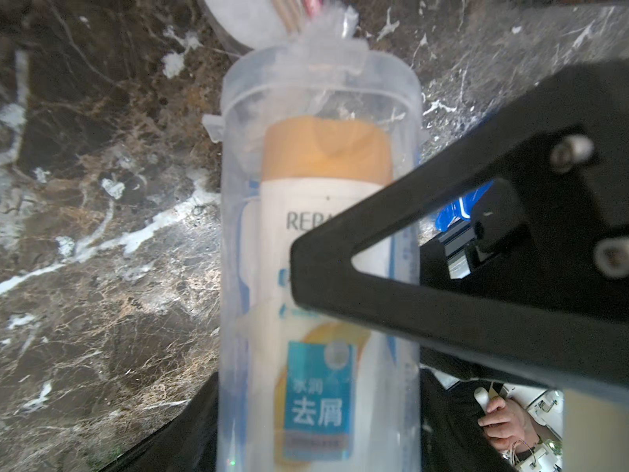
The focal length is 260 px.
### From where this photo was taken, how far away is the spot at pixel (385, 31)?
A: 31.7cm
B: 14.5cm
B

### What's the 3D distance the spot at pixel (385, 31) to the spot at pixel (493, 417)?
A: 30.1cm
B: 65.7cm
B

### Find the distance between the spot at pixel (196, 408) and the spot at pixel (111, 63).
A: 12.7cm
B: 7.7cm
A

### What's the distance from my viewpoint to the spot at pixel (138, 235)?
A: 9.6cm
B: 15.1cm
B

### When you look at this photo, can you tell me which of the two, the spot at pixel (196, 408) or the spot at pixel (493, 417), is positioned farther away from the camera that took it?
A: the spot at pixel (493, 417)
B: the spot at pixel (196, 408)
A

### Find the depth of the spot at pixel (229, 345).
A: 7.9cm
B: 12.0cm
A

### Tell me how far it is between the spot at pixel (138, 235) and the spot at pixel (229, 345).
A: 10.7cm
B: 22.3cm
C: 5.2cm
A

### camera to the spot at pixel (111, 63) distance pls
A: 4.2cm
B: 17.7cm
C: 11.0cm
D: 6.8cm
C

